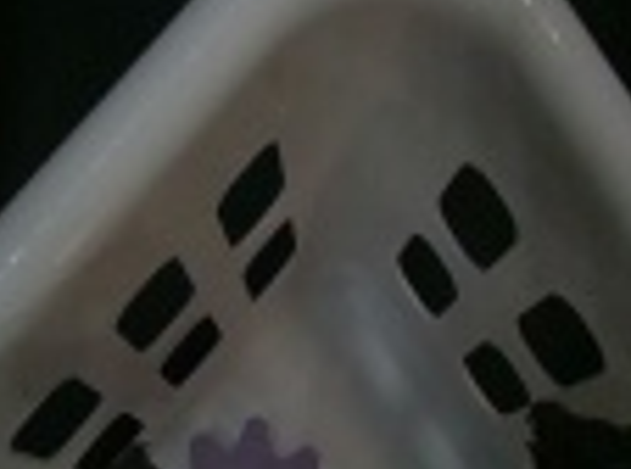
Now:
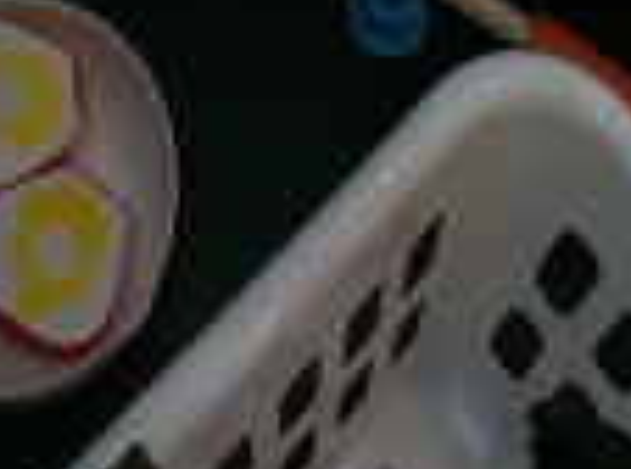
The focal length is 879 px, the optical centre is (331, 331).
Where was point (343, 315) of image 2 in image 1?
[101, 315]
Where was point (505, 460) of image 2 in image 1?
[430, 408]
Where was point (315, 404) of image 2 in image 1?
[108, 396]
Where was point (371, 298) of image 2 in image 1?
[158, 274]
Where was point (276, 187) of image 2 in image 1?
[137, 13]
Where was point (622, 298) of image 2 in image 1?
[547, 272]
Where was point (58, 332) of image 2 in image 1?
out of view
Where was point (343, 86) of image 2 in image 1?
out of view
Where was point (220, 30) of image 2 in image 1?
out of view
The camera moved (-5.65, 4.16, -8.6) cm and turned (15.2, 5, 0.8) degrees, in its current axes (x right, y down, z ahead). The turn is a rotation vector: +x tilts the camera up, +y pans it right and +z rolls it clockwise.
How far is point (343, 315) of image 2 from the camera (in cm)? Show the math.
Match in image 1: (101, 315)
Lens distortion: small
With the camera's turn undone = (101, 315) rotated by (-15.2, -5, -0.8) degrees = (9, 560)
Parallax in x = 9 - 343 = -334 px
Pixels from centre = 9 - 331 = -322 px
Depth = (focal length · move right - pixels from centre · move ahead) / parallax = (879 · (-5.65) - (-322) · (-8.6)) / (-334) = (-4966.35 - 2769.2) / (-334) = -7735.55 / (-334) = 23.2 cm
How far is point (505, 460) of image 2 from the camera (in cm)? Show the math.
Match in image 1: (430, 408)
Lens distortion: small, but non-square pixels can throw off triangulation
Depth ≈ 31.1 cm
